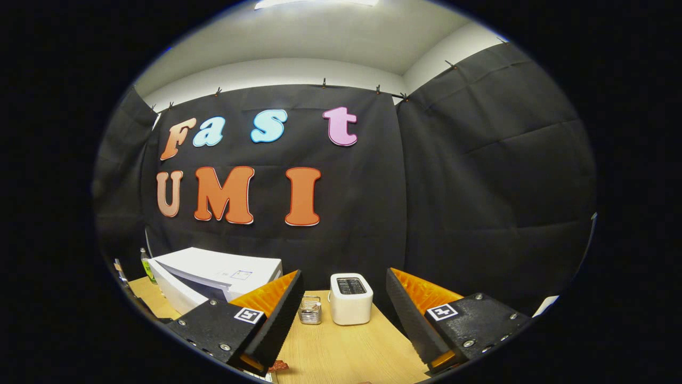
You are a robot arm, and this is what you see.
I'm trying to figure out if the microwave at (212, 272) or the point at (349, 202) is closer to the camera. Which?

The closer one is the microwave at (212, 272).

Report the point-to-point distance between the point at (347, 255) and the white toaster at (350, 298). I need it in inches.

That's roughly 14.1 inches.

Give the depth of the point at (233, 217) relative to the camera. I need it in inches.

Somewhere near 25.6 inches.

